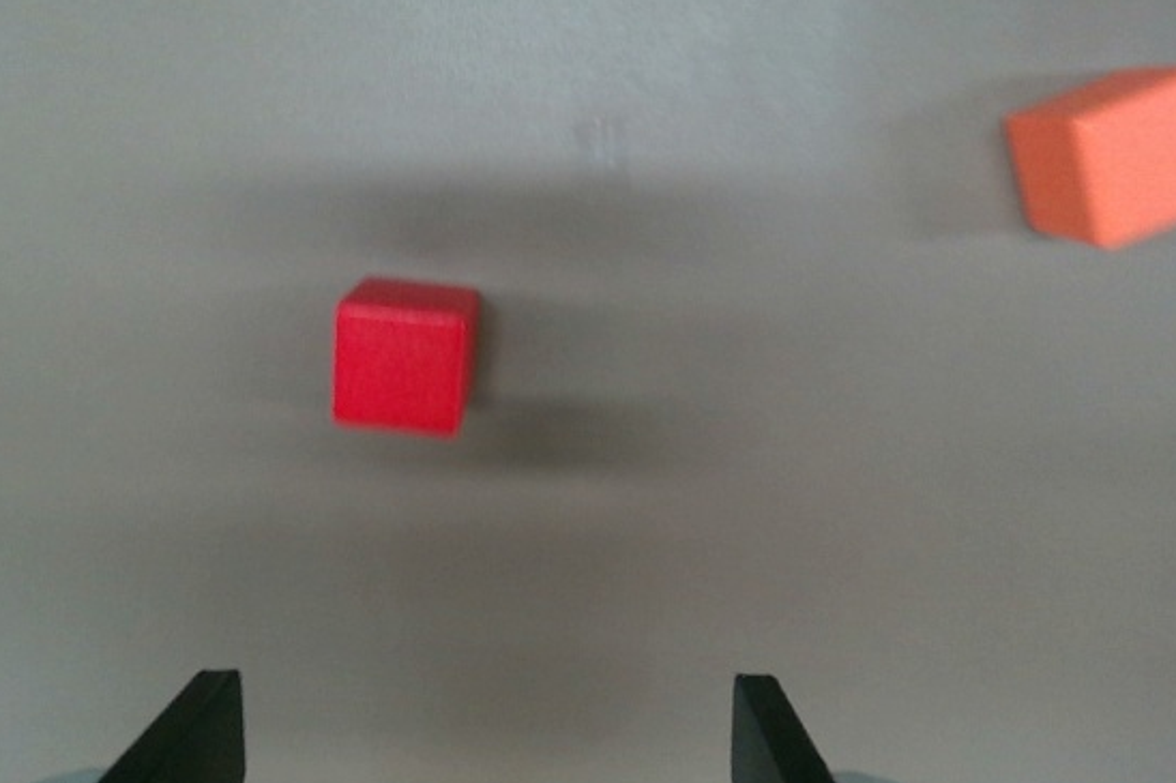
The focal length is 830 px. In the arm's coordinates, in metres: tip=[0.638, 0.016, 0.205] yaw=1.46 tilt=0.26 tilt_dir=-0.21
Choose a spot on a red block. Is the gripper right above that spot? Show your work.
Red block: pixel (404, 335)
Going straight down, the gripper lands at: (530, 358)
Gap right in the picture ≈ -0.045 m
Gap up in the picture ≈ 0.024 m
Picture right, in the arm's axes = (cos(yaw), sin(yaw)) = (cos(1.46), sin(1.46)) = (0.111, 0.994)
Picture up, in the arm's axes = (-sin(yaw), cos(yaw)) = (-0.994, 0.111)
Move = gap right * picture right + gap up * picture up = -0.045 * (0.111, 0.994) + 0.024 * (-0.994, 0.111) = (-0.029, -0.042) m
New position = tip + move = (0.638, 0.016) + (-0.029, -0.042) = (0.609, -0.026) m
Length of the move = sqrt((-0.029)^2 + (-0.042)^2) = 0.051 m
Lined up (within 0.02 m)? 0.051 >= 0.02, so no
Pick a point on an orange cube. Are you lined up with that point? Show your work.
Orange cube: pixel (1116, 155)
Going straight down, the gripper lands at: (530, 358)
Gap right in the picture ≈ 0.209 m
Gap up in the picture ≈ 0.086 m
Picture right, in the arm's axes = (cos(yaw), sin(yaw)) = (cos(1.46), sin(1.46)) = (0.111, 0.994)
Picture up, in the arm's axes = (-sin(yaw), cos(yaw)) = (-0.994, 0.111)
Move = gap right * picture right + gap up * picture up = 0.209 * (0.111, 0.994) + 0.086 * (-0.994, 0.111) = (-0.062, 0.217) m
New position = tip + move = (0.638, 0.016) + (-0.062, 0.217) = (0.576, 0.233) m
Length of the move = sqrt((-0.062)^2 + 0.217^2) = 0.226 m
Lined up (within 0.02 m)? 0.226 >= 0.02, so no
